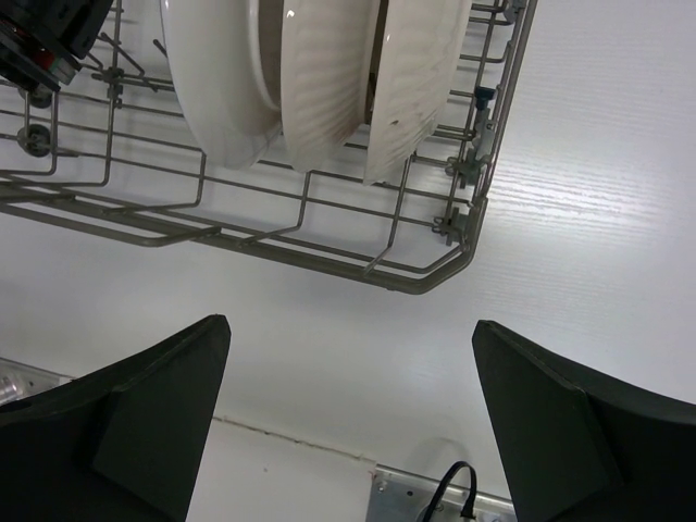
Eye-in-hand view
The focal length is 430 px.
Q1. For this image, determine the depth of the spot at pixel (488,360).
[A] 13 cm [B] 20 cm [C] 29 cm [D] 44 cm
A1. [A]

Q2. Report the depth value at the spot at pixel (429,336).
[A] 27 cm [B] 111 cm [C] 69 cm [D] 43 cm
A2. [D]

Q3. How far into the scene is the spot at pixel (324,502), counting from the camera?
[A] 48 cm [B] 105 cm [C] 227 cm
A3. [A]

Q4. I'd like to know which is nearer the camera: the spot at pixel (331,144) or the spot at pixel (546,138).
[A] the spot at pixel (546,138) [B] the spot at pixel (331,144)
A4. [B]

Q5. The spot at pixel (402,149) vs the spot at pixel (446,57), which is nearer the lens?
[A] the spot at pixel (402,149) [B] the spot at pixel (446,57)
A5. [B]

Q6. Can you measure the spot at pixel (488,360) to the spot at pixel (331,144)?
[A] 29 cm [B] 18 cm [C] 47 cm [D] 11 cm
A6. [B]

Q7. Please give distance of the spot at pixel (546,138) from the spot at pixel (429,336).
[A] 11 cm [B] 21 cm [C] 6 cm [D] 41 cm
A7. [B]

